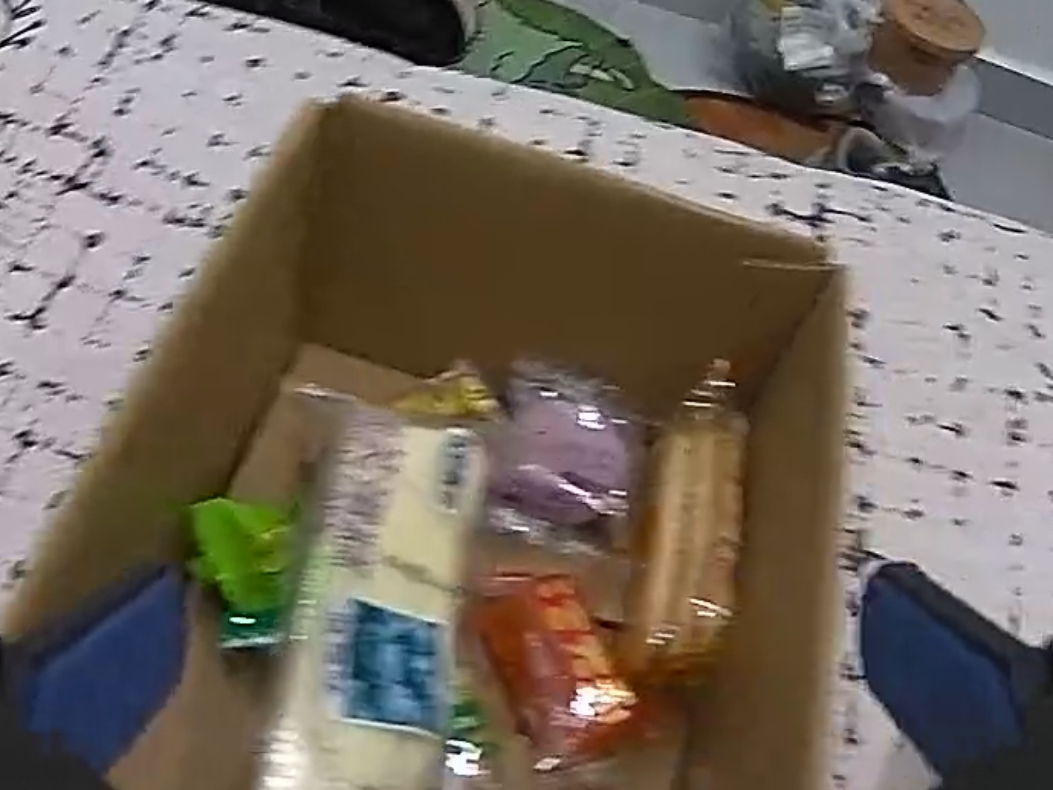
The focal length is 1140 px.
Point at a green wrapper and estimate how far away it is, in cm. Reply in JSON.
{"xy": [242, 555], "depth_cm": 28.3}
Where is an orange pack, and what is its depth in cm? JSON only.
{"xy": [561, 656], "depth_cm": 28.3}
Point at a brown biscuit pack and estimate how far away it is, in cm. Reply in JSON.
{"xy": [691, 526], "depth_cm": 29.8}
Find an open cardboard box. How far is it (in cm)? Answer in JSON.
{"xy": [784, 509], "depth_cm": 27.7}
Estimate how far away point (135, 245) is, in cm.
38.3
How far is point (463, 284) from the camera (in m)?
0.34
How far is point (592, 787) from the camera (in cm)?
27.8
